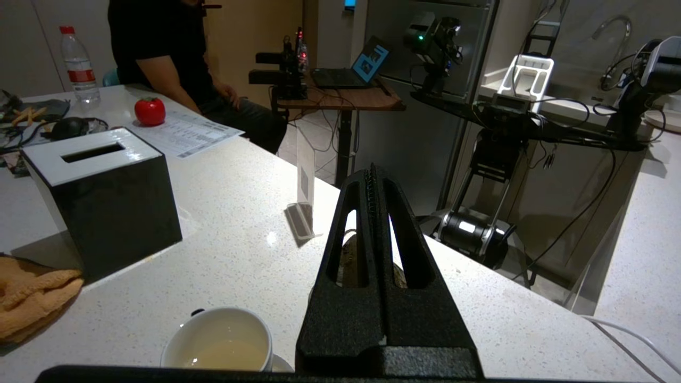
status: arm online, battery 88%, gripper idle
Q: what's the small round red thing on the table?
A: It looks like a red apple.
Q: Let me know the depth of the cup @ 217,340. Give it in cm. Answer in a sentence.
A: Its depth is about 31.8 cm.
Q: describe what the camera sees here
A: A black gripper reaches over a white speckled table with a cup of pale liquid, a black and white box with a slot, a bottle and a red apple, while a person in dark clothes sits at the far side and a laptop and robot hardware stand behind.
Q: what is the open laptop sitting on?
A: It's sitting on a small brown table in the background.
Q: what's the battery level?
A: 88%
